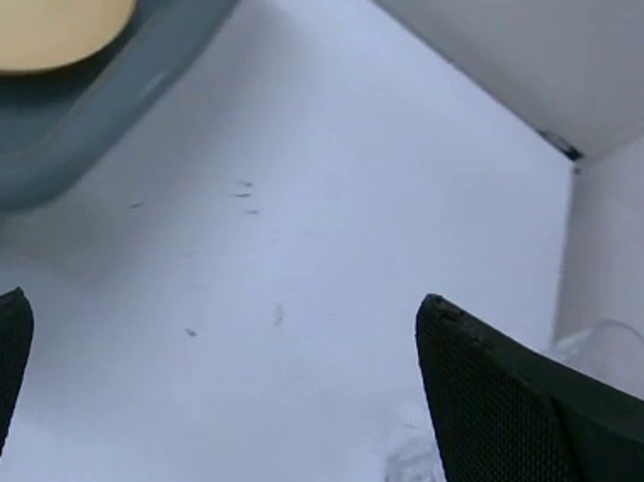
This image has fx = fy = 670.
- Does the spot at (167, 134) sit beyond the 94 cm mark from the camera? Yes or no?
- no
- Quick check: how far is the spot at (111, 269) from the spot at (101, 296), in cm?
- Around 1.9 cm.
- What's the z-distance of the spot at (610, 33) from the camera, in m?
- Depth: 0.643 m.
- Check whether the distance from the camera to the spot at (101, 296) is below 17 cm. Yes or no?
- no
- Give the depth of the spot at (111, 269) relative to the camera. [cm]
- 38.9 cm.
